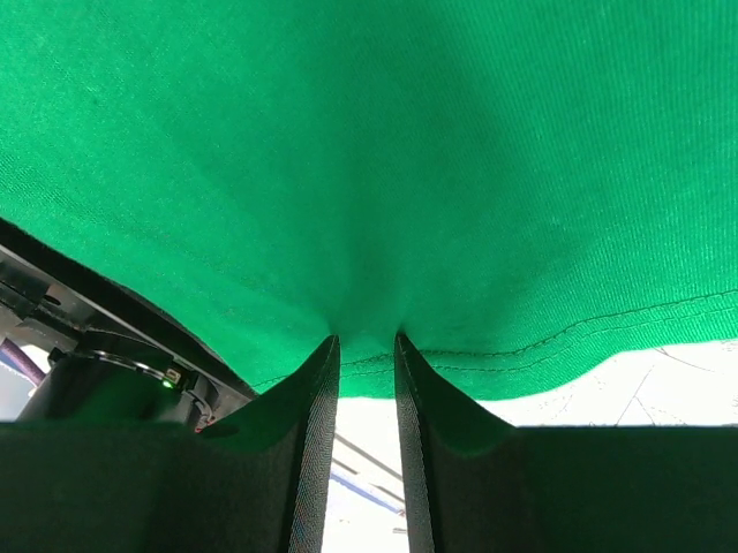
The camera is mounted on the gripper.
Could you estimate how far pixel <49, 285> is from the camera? 0.159 m.
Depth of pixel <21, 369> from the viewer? 0.246 m.
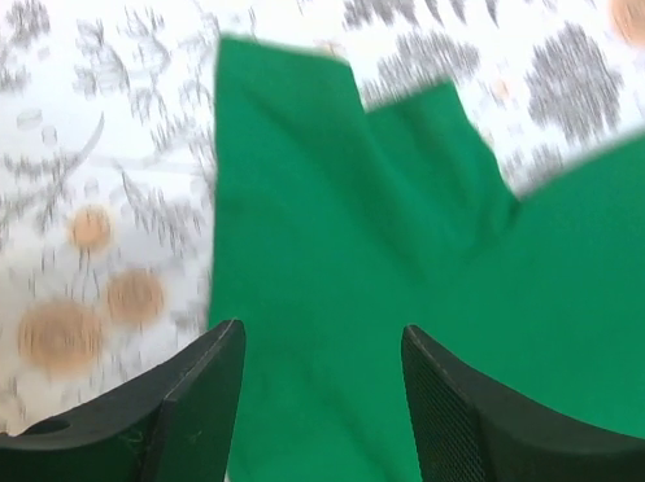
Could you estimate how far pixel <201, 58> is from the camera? 0.253 m.
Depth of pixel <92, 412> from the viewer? 0.080 m.
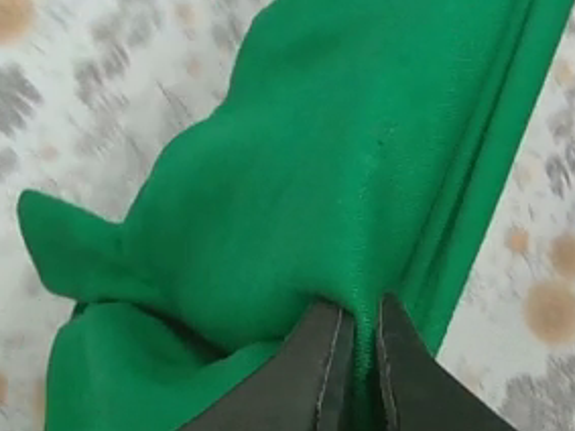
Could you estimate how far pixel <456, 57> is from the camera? 0.148 m.
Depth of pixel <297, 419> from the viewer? 0.088 m.
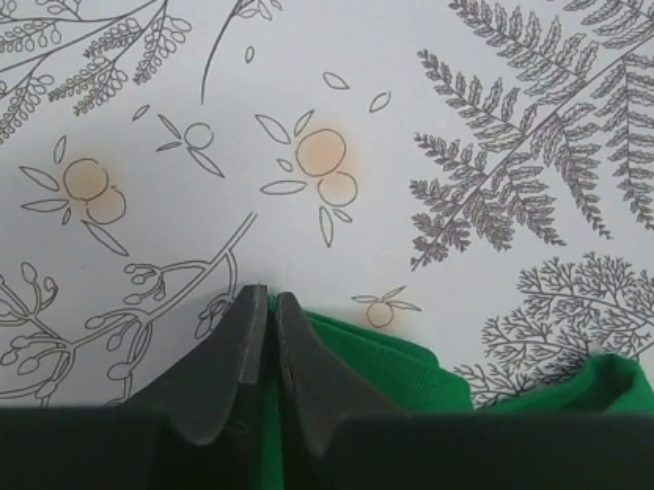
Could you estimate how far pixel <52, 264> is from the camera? 0.144 m.
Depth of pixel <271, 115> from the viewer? 0.150 m.
